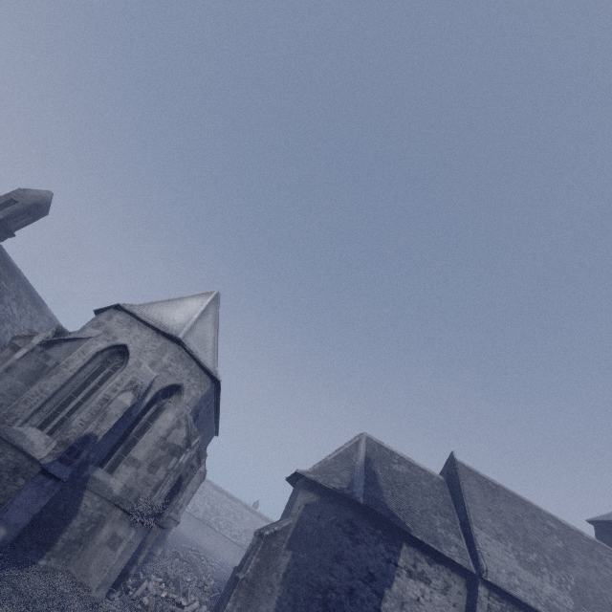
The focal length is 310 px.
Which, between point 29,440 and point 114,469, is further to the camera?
point 114,469

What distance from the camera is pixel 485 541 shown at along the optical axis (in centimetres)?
1576

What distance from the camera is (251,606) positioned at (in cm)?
1348

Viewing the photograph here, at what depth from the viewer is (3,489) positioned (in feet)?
28.4

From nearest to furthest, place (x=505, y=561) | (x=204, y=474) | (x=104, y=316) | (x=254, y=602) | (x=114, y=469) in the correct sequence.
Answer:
(x=114, y=469) < (x=104, y=316) < (x=254, y=602) < (x=505, y=561) < (x=204, y=474)

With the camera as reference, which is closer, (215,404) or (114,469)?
(114,469)

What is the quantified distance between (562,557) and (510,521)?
3.05m

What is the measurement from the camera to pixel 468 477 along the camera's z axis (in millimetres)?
19578

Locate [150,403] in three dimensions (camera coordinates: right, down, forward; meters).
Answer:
(-6.03, 3.77, 11.88)

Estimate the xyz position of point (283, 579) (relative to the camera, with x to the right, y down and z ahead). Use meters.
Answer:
(-1.02, 12.43, 13.94)

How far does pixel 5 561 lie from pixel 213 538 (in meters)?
57.6

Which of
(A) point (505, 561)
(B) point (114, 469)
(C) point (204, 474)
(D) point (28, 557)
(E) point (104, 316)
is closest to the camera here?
(D) point (28, 557)

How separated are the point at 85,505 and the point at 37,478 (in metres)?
2.34

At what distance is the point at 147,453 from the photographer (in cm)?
1130

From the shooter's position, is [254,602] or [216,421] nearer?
[254,602]

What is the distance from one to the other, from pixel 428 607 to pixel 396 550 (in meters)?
2.31

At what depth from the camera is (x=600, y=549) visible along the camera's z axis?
62.7 ft

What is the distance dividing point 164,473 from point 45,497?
358 centimetres

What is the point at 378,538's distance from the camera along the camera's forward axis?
47.3ft

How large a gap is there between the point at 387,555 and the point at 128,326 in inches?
604

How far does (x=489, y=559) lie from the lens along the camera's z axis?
581 inches

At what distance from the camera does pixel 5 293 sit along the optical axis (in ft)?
60.7

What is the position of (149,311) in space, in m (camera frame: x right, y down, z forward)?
(-6.70, 0.23, 13.12)
